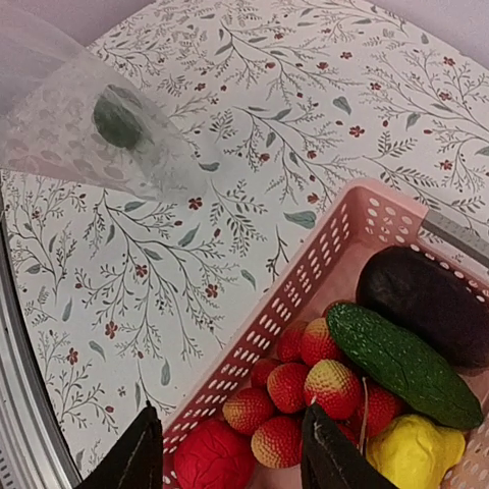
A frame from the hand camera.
To line the gripper up with the green cucumber, it needs to move 11.0 cm to the right.
The forward distance from the fingertips along the approach axis to the green cucumber is 7.6 cm.
